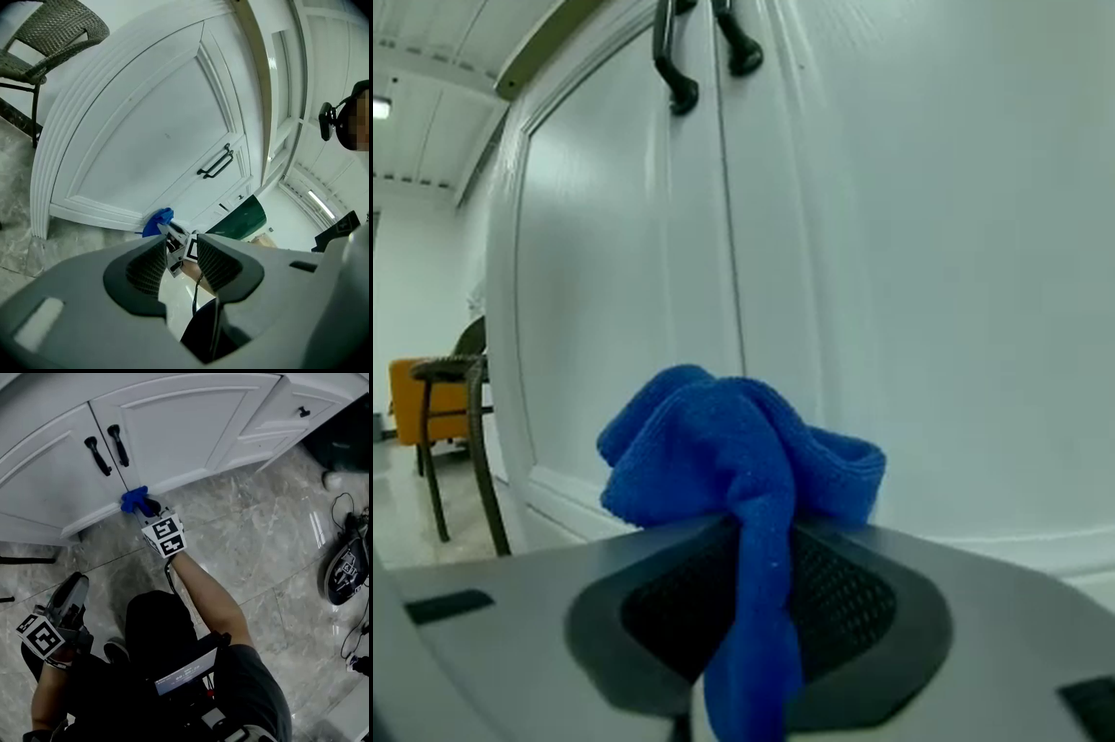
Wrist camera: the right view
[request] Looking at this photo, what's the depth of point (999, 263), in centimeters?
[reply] It's 7.2 centimeters away.
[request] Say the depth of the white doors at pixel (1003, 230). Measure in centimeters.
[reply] 7.0 centimeters from the camera.
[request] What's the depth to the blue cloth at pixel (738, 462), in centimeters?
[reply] I'd estimate 10.0 centimeters.
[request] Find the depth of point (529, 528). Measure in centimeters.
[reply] That's 28.1 centimeters.
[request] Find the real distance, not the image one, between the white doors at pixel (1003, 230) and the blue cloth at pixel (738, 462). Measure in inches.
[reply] About 4.7 inches apart.
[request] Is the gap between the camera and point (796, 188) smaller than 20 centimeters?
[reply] yes
